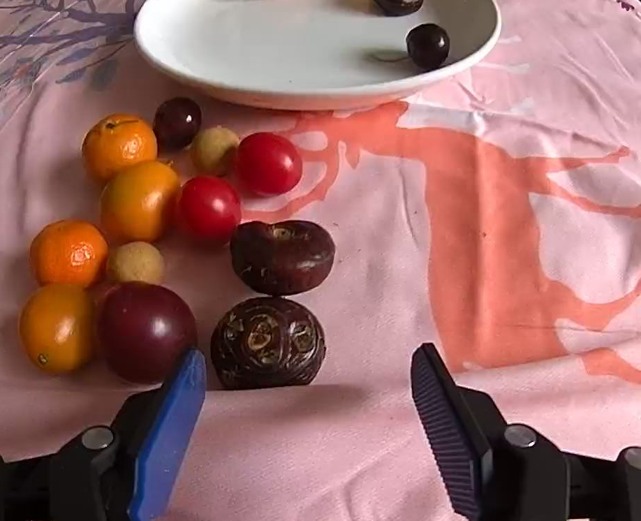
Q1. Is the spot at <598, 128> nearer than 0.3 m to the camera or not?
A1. yes

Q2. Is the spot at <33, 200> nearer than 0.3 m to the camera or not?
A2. yes

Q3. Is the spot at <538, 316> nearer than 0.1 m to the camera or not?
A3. no

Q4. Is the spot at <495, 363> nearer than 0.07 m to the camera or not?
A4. no

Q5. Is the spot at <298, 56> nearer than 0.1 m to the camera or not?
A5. no

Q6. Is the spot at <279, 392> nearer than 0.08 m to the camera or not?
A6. no

